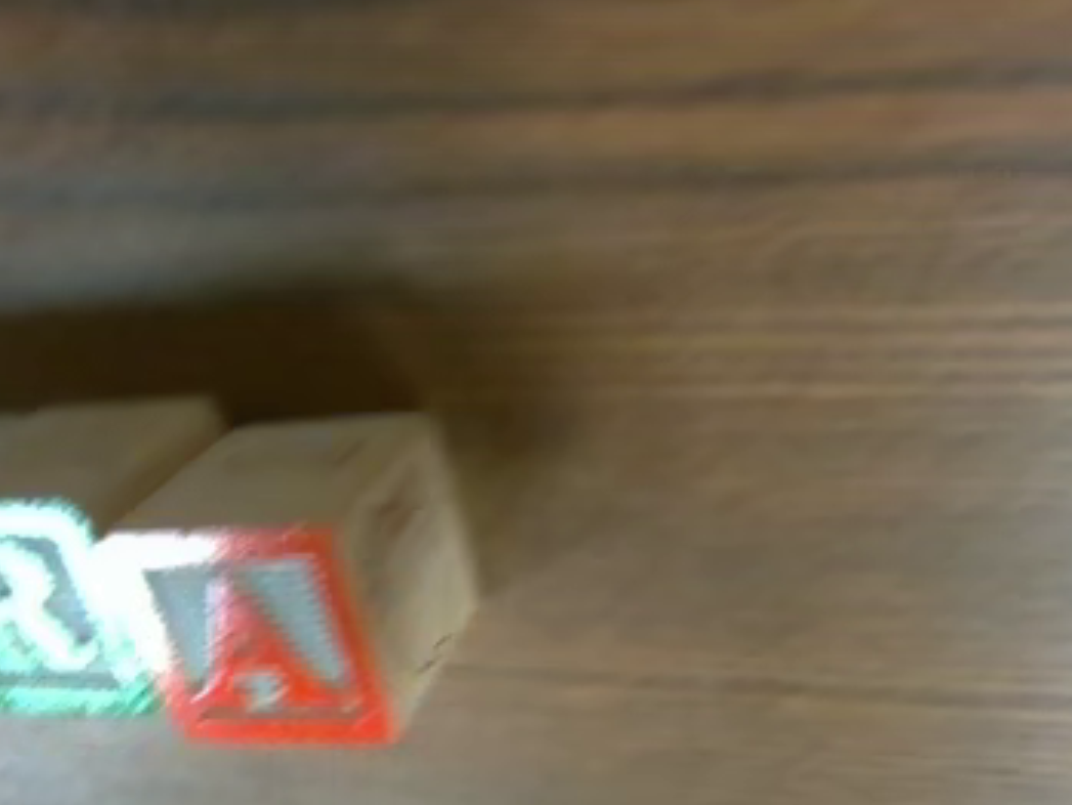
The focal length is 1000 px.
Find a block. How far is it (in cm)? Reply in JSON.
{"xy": [336, 486], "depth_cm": 11.4}
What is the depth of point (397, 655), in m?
0.119
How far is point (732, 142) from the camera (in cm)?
10.7
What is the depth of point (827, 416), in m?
0.120
